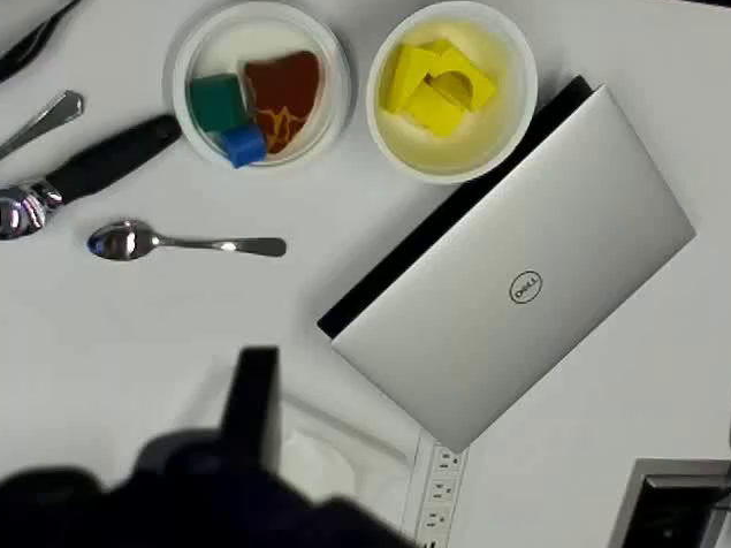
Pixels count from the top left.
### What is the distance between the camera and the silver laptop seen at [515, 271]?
Around 815 millimetres.

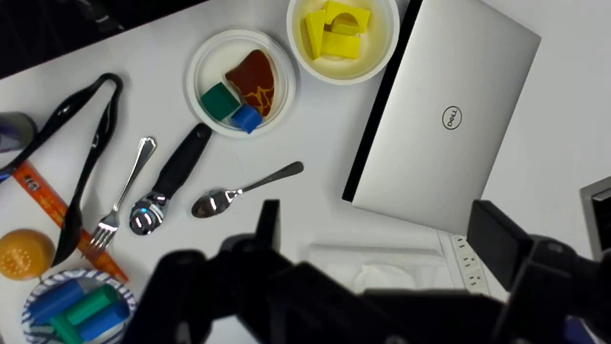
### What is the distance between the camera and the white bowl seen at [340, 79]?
Around 483 millimetres.

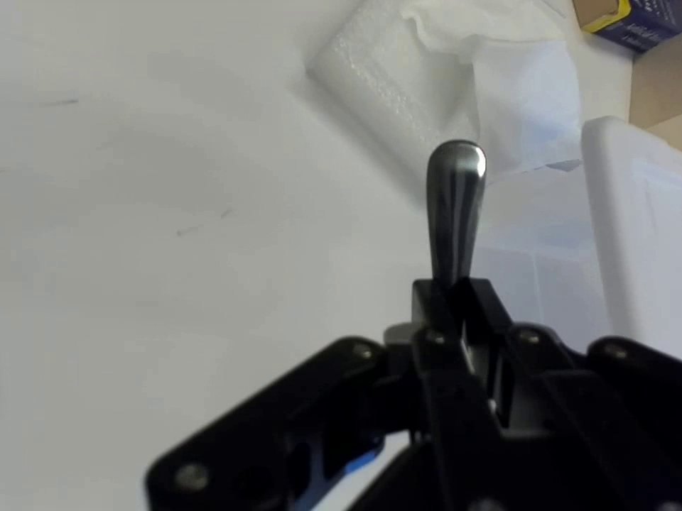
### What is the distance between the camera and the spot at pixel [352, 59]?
Around 308 millimetres.

